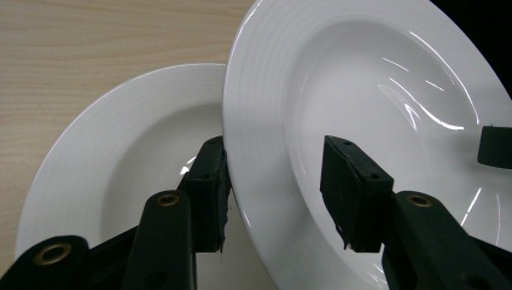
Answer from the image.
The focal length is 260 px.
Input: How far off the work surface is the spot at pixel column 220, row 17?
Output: 0.000 meters
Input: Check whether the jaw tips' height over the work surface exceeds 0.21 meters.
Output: No
